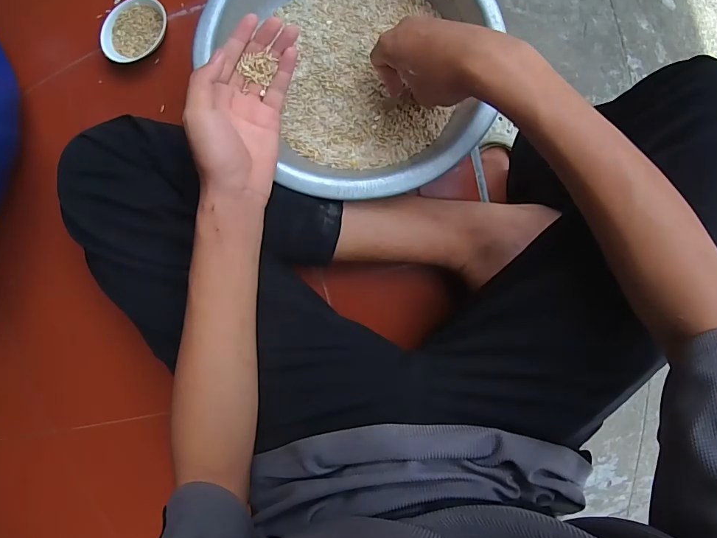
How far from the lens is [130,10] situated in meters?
0.434

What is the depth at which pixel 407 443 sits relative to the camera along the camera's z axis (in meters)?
0.372

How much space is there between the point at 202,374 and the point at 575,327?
329 millimetres

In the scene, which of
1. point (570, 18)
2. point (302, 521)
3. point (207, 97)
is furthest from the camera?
point (570, 18)

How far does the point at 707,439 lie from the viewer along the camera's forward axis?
183 mm

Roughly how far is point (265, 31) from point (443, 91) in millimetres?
170

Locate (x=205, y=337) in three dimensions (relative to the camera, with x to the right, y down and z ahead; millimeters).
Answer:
(-125, 54, 353)

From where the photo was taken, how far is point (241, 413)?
1.212 feet

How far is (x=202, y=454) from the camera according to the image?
1.137 ft

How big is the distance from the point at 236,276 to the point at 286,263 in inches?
4.61

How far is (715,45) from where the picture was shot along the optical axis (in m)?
0.694

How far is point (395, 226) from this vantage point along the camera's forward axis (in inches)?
17.80

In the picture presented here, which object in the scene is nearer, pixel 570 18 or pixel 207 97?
pixel 207 97

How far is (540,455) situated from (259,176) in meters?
0.343

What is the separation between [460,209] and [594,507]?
3.231ft

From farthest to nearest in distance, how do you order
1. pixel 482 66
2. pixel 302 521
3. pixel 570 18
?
pixel 570 18 > pixel 302 521 > pixel 482 66

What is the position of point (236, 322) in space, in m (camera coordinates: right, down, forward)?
(-0.101, 0.043, 0.366)

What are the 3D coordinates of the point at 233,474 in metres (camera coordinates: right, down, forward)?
(-0.111, 0.180, 0.362)

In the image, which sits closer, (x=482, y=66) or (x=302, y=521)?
(x=482, y=66)

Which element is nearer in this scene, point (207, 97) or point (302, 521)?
point (207, 97)

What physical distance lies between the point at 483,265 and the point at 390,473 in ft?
0.745

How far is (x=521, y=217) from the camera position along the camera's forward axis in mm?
479

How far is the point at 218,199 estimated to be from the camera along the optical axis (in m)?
0.341
